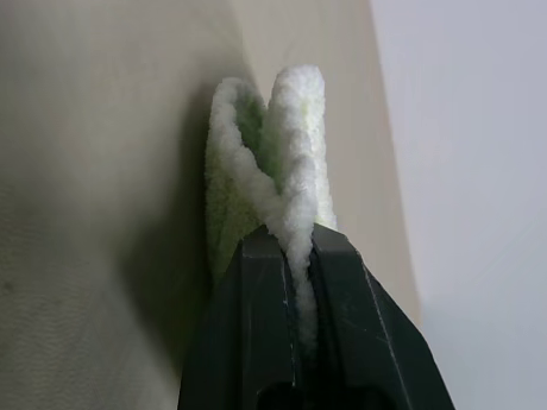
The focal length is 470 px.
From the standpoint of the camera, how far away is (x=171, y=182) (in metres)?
0.113

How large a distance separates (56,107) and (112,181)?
1.9 cm

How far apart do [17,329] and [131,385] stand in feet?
0.101

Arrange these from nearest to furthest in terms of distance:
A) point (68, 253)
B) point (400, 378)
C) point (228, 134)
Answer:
point (400, 378), point (68, 253), point (228, 134)

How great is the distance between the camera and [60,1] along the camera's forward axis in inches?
3.30

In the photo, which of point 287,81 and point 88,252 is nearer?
point 88,252

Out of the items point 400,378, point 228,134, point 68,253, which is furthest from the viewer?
point 228,134

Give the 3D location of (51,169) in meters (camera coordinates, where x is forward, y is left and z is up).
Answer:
(0.079, 0.038, 0.006)

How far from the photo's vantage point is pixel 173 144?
0.115 m

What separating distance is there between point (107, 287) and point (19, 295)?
2.0 cm

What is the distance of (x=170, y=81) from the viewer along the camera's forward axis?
11.7cm

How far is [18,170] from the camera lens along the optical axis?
73 mm

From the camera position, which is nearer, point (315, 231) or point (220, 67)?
point (315, 231)

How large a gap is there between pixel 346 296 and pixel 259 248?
0.053 feet

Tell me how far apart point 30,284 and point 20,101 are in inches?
1.19

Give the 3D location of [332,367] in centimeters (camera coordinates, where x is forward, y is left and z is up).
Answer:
(6.1, -0.7, -2.1)

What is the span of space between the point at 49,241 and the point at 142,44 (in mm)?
53

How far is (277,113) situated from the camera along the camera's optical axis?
0.376ft

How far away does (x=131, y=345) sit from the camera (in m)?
0.095

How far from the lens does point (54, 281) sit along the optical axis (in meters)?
0.078

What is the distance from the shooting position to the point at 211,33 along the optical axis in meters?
0.142

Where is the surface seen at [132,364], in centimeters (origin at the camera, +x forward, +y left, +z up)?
(9.5, 2.9, -3.3)

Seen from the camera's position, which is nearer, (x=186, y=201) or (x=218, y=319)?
(x=218, y=319)
